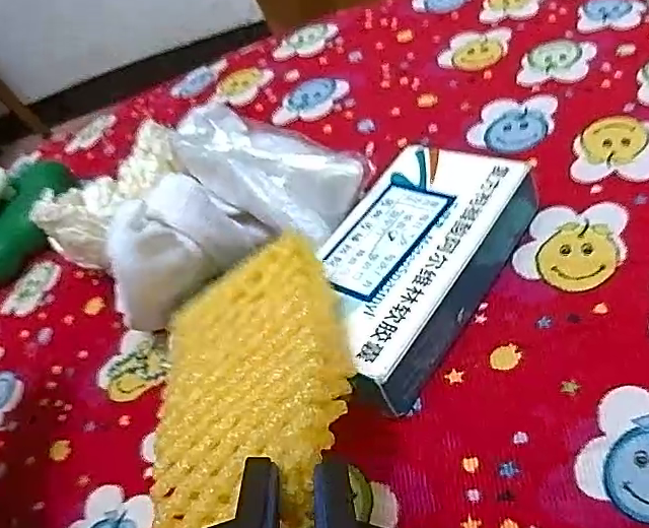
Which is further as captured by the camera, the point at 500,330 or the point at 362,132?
the point at 362,132

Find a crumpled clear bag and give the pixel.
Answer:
(274,173)

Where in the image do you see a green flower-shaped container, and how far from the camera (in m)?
(6, 227), 0.318 m

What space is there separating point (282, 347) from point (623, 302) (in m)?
0.10

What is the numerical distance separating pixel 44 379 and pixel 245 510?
0.18 meters

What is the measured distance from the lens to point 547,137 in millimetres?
224

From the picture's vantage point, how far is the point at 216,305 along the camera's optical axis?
0.18 meters

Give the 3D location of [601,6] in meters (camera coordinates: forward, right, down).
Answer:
(0.279, 0.141, -0.133)

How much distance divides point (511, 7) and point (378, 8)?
89 millimetres

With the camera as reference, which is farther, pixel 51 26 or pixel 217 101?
pixel 51 26

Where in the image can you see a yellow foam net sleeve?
(248, 381)

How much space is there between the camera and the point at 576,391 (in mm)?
153

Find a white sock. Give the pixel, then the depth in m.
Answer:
(178, 240), 0.200 m

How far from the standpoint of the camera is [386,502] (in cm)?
15.3

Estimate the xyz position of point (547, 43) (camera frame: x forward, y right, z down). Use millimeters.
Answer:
(271, 105, -106)

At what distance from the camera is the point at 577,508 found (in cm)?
13.2

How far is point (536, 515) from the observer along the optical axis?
0.443ft

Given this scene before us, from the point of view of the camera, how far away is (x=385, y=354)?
15.9cm

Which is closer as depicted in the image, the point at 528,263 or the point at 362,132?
the point at 528,263

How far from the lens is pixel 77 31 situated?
5.836 ft

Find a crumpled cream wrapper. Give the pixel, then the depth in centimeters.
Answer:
[85, 217], 23.9 centimeters

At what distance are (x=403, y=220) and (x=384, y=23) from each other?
0.645 ft
